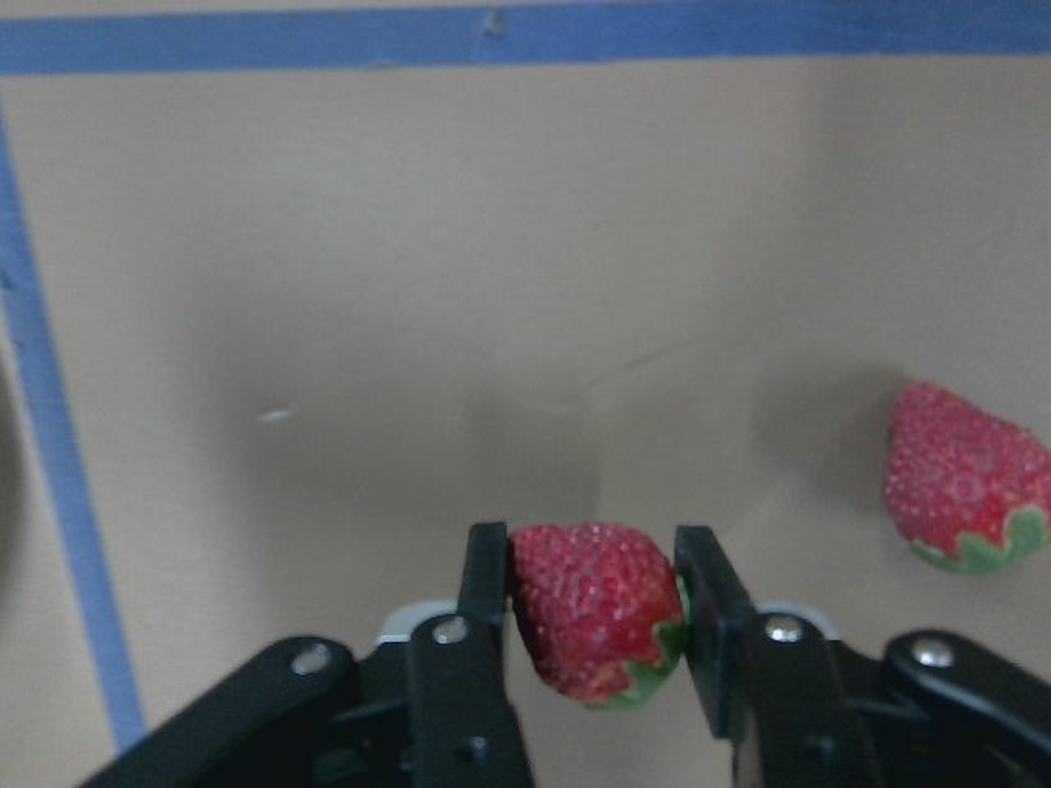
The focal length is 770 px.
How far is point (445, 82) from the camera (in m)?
0.141
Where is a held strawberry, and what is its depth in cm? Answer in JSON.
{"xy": [595, 608], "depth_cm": 13.2}
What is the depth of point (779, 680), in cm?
10.0
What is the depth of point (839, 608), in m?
0.175
